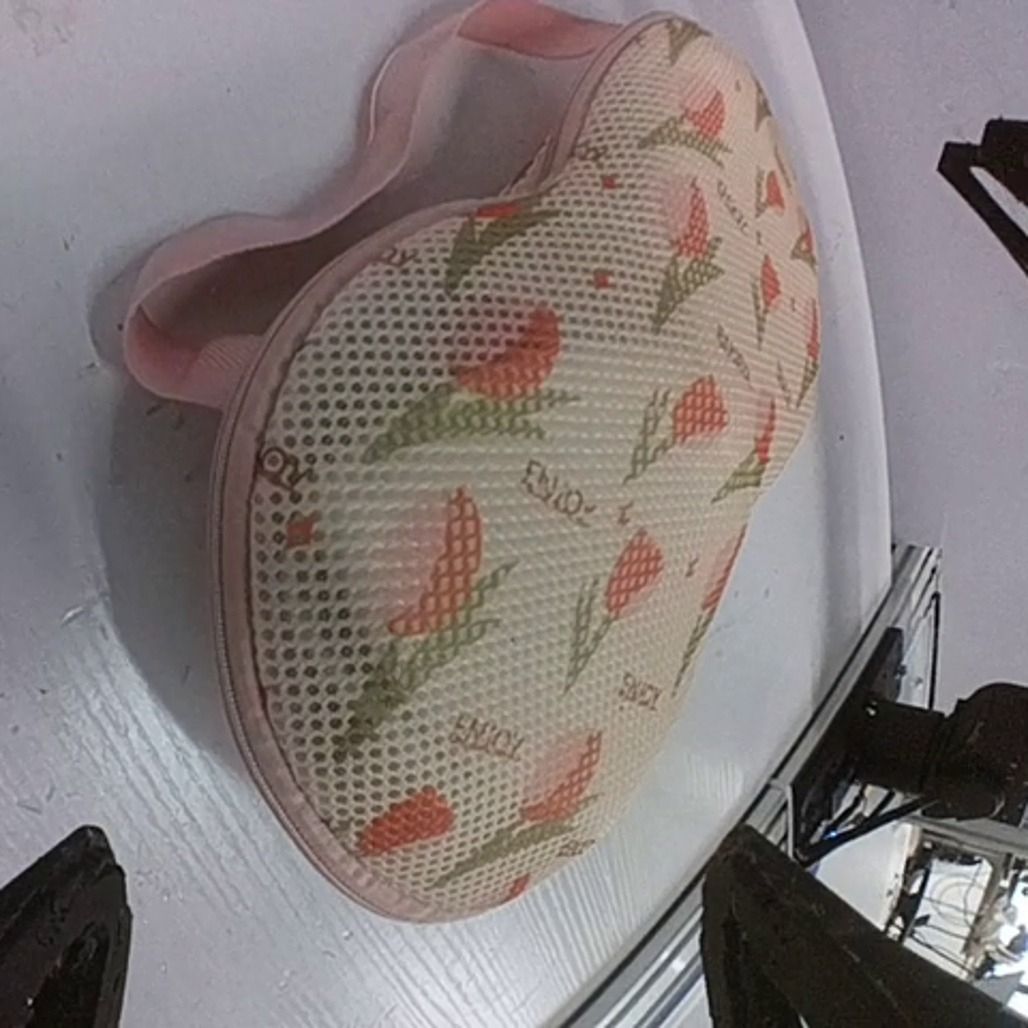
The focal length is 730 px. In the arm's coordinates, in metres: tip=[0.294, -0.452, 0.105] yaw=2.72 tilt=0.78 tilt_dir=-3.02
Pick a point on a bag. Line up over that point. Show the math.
Bag: pixel (515, 412)
Spot straight below the gripper: (257, 771)
Error right in the picture: about 0.053 m
Error up in the picture: about 0.067 m
Picture right, in the arm's axes = (cos(yaw), sin(yaw)) = (cos(2.72), sin(2.72)) = (-0.912, 0.409)
Picture up, in the arm's axes = (-sin(yaw), cos(yaw)) = (-0.409, -0.912)
Move = error right * picture right + error up * picture up = 0.053 * (-0.912, 0.409) + 0.067 * (-0.409, -0.912) = (-0.076, -0.039) m
Target = tip + move = (0.294, -0.452) + (-0.076, -0.039) = (0.218, -0.491) m
Length of the move = sqrt((-0.076)^2 + (-0.039)^2) = 0.085 m
Lined up before the move (within 0.02 m)? 0.085 >= 0.02, so no
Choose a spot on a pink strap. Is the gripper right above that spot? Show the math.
Pink strap: pixel (195, 369)
Spot straight below the gripper: (257, 771)
Error right in the picture: about 0.002 m
Error up in the picture: about 0.076 m
Picture right, in the arm's axes = (cos(yaw), sin(yaw)) = (cos(2.72), sin(2.72)) = (-0.912, 0.409)
Picture up, in the arm's axes = (-sin(yaw), cos(yaw)) = (-0.409, -0.912)
Move = error right * picture right + error up * picture up = 0.002 * (-0.912, 0.409) + 0.076 * (-0.409, -0.912) = (-0.033, -0.068) m
Target = tip + move = (0.294, -0.452) + (-0.033, -0.068) = (0.261, -0.520) m
Length of the move = sqrt((-0.033)^2 + (-0.068)^2) = 0.076 m
Lined up (within 0.02 m)? 0.076 >= 0.02, so no
